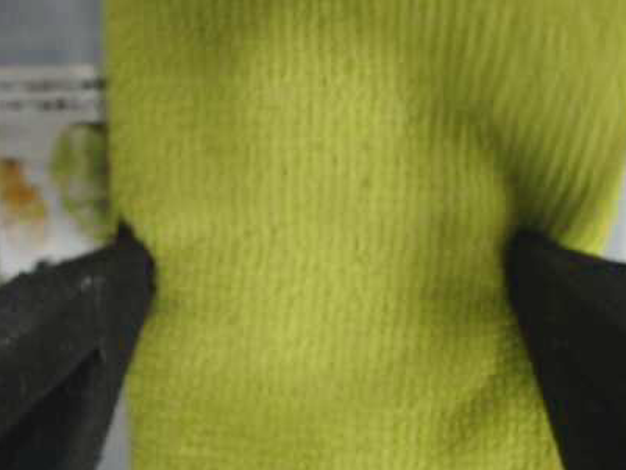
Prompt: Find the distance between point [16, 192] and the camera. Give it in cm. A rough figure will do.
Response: Looks like 17 centimetres.

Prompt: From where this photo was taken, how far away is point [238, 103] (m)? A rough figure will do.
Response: The depth is 0.16 metres.

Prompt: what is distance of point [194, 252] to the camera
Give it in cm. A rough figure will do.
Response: Close to 16 centimetres.

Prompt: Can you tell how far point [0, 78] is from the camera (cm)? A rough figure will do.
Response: Around 16 centimetres.

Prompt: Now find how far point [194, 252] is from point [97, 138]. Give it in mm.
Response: 25 millimetres or so.

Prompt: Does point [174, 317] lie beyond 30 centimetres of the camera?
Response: No

